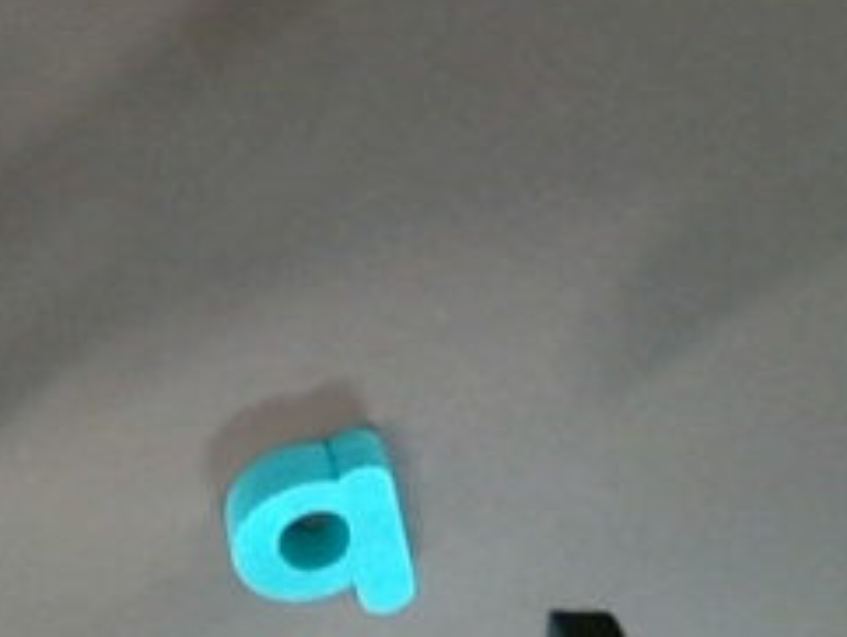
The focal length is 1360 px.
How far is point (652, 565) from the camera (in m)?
0.221
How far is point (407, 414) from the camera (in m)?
0.192
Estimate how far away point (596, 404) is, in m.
0.198
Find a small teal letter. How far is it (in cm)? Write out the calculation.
Position in the image: (313, 512)
Opposite edges: (234, 551), (401, 514)
Span in pixels = sqrt((401 - 234)**2 + (551 - 514)**2) = 171 px
Real span ~ 2.4 cm
Distance from the camera = focal length * real span / span in pixels = 1360 * 2.4 / 171 = 19.1 cm
